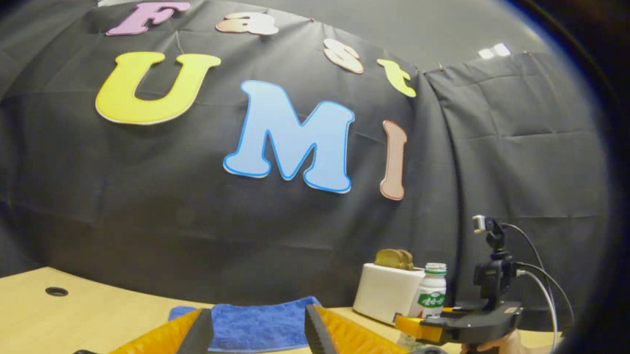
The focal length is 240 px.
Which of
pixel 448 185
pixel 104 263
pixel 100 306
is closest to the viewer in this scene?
pixel 100 306

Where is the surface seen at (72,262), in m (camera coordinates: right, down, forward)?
(-0.605, 0.227, 0.321)

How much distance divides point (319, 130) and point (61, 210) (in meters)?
0.761

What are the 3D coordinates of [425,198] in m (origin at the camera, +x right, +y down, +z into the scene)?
(0.433, 0.079, 0.847)

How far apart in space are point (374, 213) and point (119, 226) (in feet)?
2.351

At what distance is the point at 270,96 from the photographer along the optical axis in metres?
0.648

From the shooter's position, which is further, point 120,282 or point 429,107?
point 429,107

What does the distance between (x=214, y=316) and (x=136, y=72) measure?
2.462 feet

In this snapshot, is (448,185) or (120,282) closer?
(120,282)

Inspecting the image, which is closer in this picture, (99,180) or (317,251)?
(99,180)

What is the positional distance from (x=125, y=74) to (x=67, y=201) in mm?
441

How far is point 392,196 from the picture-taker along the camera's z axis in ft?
2.563

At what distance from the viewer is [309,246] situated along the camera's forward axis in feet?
1.980

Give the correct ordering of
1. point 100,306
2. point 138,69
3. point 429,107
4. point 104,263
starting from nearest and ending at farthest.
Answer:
point 100,306, point 104,263, point 138,69, point 429,107

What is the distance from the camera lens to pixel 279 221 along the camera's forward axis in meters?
0.580

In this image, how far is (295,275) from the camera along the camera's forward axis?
573mm

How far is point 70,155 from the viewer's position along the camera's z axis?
13.91 inches

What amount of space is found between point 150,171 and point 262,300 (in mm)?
467

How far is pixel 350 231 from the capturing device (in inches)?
26.41

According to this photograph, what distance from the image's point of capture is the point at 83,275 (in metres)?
0.332

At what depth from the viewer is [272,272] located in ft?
1.799

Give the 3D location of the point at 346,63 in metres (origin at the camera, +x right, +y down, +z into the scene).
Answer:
(0.159, -0.538, 0.878)

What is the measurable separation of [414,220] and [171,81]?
944 mm
